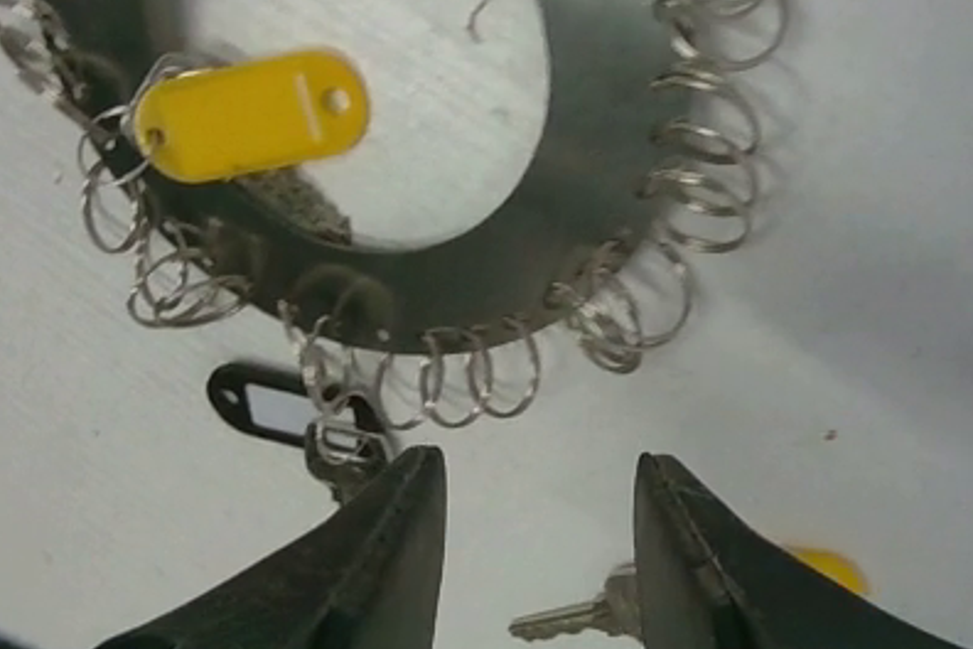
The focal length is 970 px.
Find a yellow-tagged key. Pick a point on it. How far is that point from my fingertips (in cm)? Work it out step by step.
Where the fingertips would meet: at (538, 470), depth ≈ 14.9 cm
Yellow-tagged key: at (298, 106), depth ≈ 20.1 cm
Forward = object depth - fingertip depth = 20.1 - 14.9 = 5.2 cm
Right of the fingertips ≈ -5.1 cm
Down from the fingertips ≈ -6.9 cm
Total distance = √(forward² + right² + down²) = √(5.2² + (-5.1)² + (-6.9)²) = 10.0 cm
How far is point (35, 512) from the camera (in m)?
0.293
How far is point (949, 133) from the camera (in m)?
0.173
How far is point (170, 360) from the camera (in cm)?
25.0
